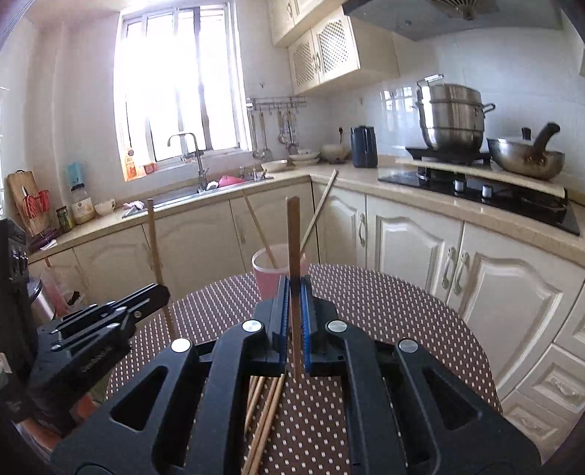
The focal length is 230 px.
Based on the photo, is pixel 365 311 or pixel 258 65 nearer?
pixel 365 311

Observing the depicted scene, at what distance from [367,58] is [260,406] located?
137.9cm

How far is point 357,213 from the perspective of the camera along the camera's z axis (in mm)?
927

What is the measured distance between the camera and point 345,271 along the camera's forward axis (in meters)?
0.477

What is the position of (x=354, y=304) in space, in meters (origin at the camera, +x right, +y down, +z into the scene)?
(0.109, 0.118, 0.381)

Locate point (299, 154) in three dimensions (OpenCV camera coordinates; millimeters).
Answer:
(52, -585, 1533)

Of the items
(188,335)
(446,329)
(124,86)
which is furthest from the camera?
(124,86)

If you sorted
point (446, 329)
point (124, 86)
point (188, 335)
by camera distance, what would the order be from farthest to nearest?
1. point (124, 86)
2. point (188, 335)
3. point (446, 329)

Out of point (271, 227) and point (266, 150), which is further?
point (266, 150)

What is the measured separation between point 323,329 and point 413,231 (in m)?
0.709

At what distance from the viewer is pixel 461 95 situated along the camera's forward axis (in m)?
0.505

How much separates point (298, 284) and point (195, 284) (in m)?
1.089

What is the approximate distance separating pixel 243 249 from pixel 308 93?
123.4 centimetres

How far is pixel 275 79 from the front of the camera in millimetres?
1427

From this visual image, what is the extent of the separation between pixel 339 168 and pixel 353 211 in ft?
1.315

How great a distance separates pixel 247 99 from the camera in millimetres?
1400

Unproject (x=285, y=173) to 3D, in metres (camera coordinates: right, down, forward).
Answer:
(-0.043, -0.365, 1.276)

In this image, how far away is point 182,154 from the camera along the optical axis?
139.8 centimetres

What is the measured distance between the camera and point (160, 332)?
35.1 centimetres

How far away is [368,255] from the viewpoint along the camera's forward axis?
3.061 ft

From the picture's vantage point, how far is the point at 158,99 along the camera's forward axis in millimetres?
1216

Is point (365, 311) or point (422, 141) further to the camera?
point (422, 141)

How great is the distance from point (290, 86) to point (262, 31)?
56.1 centimetres
